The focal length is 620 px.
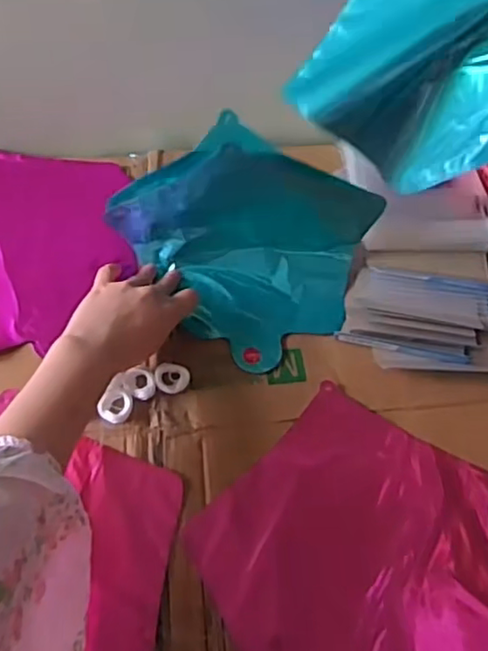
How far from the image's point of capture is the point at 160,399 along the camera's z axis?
52.3 centimetres

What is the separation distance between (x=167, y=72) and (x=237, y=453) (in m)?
0.421

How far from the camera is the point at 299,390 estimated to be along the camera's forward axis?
531 millimetres

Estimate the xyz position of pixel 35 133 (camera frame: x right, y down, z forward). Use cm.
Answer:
(-22.8, -21.1, 66.6)

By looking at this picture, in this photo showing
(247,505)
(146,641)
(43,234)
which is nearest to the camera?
(146,641)

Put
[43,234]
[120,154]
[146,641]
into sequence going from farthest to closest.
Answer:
[120,154]
[43,234]
[146,641]

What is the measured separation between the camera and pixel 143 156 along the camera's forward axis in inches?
26.92

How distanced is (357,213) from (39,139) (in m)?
0.366

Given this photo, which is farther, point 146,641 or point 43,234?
point 43,234

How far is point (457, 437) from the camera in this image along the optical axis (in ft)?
1.712

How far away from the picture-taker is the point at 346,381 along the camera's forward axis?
54.0cm

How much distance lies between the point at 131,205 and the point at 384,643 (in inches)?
15.53

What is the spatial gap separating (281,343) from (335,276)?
0.293ft

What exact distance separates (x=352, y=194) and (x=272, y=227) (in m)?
0.075

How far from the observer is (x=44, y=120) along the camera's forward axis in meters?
0.658

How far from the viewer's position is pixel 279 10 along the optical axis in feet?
2.136

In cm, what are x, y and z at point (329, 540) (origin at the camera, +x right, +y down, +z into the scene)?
(6.3, 15.6, 47.6)

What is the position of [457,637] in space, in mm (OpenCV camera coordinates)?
(147, 213, 452)

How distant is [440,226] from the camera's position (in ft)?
2.172

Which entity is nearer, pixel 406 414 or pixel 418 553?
pixel 418 553

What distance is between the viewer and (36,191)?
65.0 cm

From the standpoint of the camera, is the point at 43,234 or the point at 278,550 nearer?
the point at 278,550

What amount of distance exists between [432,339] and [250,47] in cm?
37.8
